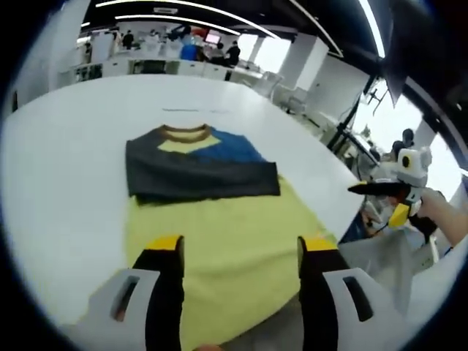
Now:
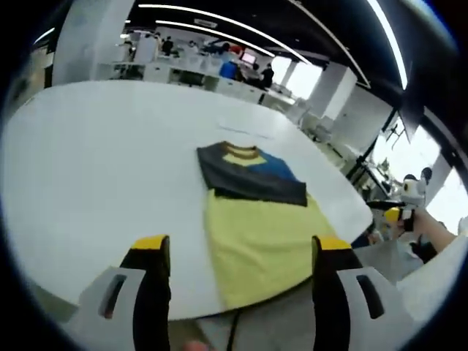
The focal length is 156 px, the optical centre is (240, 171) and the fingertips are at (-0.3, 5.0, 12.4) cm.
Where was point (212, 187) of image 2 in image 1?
[133, 194]
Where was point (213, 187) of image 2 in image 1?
[134, 194]
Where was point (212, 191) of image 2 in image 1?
[132, 199]
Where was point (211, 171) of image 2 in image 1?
[139, 170]
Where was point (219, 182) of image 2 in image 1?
[143, 184]
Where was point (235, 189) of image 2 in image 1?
[165, 191]
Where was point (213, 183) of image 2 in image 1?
[135, 188]
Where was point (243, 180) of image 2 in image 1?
[182, 175]
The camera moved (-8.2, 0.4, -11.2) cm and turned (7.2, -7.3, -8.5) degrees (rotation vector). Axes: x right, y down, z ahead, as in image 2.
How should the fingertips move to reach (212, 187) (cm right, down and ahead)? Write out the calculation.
Match in image 1: (133, 194)
Lens distortion: too large to triangulate
Depth by eye ≈ 32.4 cm
Right of the camera = (x − centre x) × depth ÷ focal length = (212 − 240) × 32.4 ÷ 156 = -5.8 cm
Down from the camera = (y − centre y) × depth ÷ focal length = (187 − 171) × 32.4 ÷ 156 = 3.3 cm
Offset = (right, down, depth) − fingertips = (-5.8, 3.3, 32.4) − (-0.3, 5.0, 12.4) = (-5.5, -1.7, 20.0) cm
Between the fingers? no
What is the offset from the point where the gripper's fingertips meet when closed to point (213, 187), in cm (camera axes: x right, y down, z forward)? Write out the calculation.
Match in image 1: (134, 194)
Lens distortion: too large to triangulate
Depth by eye ≈ 32.4 cm
Right of the camera = (x − centre x) × depth ÷ focal length = (213 − 240) × 32.4 ÷ 156 = -5.6 cm
Down from the camera = (y − centre y) × depth ÷ focal length = (187 − 171) × 32.4 ÷ 156 = 3.3 cm
Offset = (right, down, depth) − fingertips = (-5.6, 3.3, 32.4) − (-0.3, 5.0, 12.4) = (-5.3, -1.7, 20.0) cm
Between the fingers? no
